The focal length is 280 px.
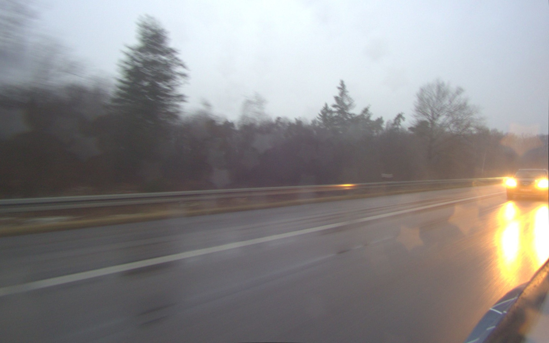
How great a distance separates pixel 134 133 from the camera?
60000 mm

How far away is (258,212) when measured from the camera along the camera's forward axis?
1016 centimetres

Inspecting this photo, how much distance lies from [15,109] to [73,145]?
15.8 ft

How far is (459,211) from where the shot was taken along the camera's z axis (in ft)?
33.6

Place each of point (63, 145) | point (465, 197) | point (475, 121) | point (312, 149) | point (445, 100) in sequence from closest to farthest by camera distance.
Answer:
1. point (465, 197)
2. point (63, 145)
3. point (312, 149)
4. point (475, 121)
5. point (445, 100)

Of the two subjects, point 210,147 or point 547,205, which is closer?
point 547,205

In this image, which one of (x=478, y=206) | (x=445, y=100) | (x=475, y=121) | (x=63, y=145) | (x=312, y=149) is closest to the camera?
(x=478, y=206)

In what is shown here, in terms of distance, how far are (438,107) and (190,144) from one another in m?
40.4

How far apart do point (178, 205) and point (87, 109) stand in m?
15.0

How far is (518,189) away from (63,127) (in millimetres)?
33628

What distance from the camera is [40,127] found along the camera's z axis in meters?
22.0

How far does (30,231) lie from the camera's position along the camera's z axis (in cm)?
677

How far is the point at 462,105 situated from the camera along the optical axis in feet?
164

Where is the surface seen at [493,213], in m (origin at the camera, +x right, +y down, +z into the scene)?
(7.67, 1.51, 9.77)

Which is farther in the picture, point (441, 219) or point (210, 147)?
point (210, 147)

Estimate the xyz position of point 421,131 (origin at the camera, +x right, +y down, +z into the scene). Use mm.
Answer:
(25645, -6125, 48462)

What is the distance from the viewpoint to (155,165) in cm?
4904

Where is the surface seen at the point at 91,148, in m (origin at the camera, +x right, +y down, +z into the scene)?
(-16.02, -1.69, 25.29)

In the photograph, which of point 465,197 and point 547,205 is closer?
point 547,205

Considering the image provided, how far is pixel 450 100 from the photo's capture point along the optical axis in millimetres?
46094

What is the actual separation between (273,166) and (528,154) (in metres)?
25.2

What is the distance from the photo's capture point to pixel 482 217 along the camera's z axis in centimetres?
893

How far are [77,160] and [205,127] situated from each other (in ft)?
72.4
